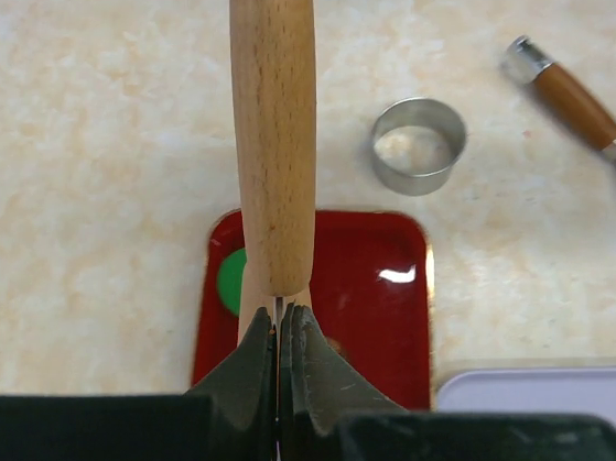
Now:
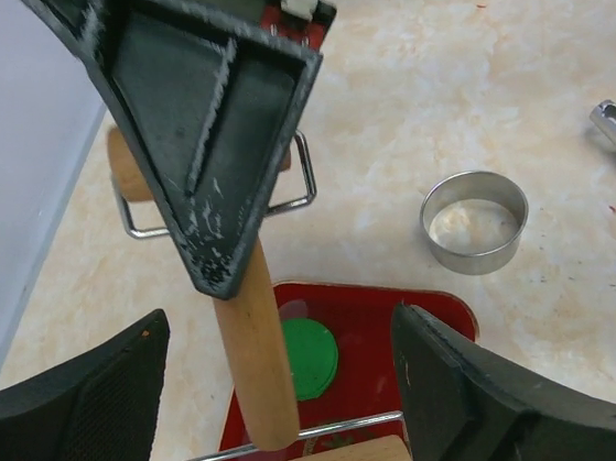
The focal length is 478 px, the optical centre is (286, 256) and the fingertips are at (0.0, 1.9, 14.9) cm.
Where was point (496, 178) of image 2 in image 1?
[436, 106]
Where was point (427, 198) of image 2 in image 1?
[373, 124]
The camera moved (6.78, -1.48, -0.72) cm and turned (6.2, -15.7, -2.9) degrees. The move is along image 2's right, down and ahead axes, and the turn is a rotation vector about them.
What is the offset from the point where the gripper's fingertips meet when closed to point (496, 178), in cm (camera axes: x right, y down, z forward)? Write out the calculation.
In image 1: (436, 106)
Lens distortion: small
Without the rotation = (436, 106) rotated by (-6.2, 15.7, 2.9) degrees = (598, 157)
Shift in x = 598 - 496 = 102 px
Pixels from centre = 598 - 286 = 312 px
Depth = (focal length × move right - pixels from centre × move ahead) / shift = (478 × 6.78 - 312 × (-0.72)) / 102 = (3240.84 - (-224.64)) / 102 = 3465.48 / 102 = 34.0 cm
Right of the camera = (x - centre x) × depth / focal length = (496 - 286) × 34.0 / 478 = 14.9 cm
Down from the camera = (y - centre y) × depth / focal length = (178 - 256) × 34.0 / 478 = -5.5 cm
From the fingertips = (right, down, depth) - fingertips = (14.9, -5.5, 34.0) - (0.0, 1.9, 14.9) = (14.9, -7.4, 19.1) cm
Would the fingertips close on that exact spot? no
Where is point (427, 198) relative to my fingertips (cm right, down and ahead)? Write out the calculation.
In image 1: (373, 124)
Lens distortion: small
Without the rotation = (373, 124) rotated by (-6.2, 15.7, 2.9) degrees = (521, 177)
Shift in x = 521 - 427 = 94 px
Pixels from centre = 521 - 286 = 235 px
Depth = (focal length × move right - pixels from centre × move ahead) / shift = (478 × 6.78 - 235 × (-0.72)) / 94 = (3240.84 - (-169.2)) / 94 = 3410.04 / 94 = 36.3 cm
Right of the camera = (x - centre x) × depth / focal length = (427 - 286) × 36.3 / 478 = 10.7 cm
Down from the camera = (y - centre y) × depth / focal length = (198 - 256) × 36.3 / 478 = -4.4 cm
From the fingertips = (right, down, depth) - fingertips = (10.7, -4.4, 36.3) - (0.0, 1.9, 14.9) = (10.7, -6.3, 21.4) cm
Would the fingertips close on that exact spot? no
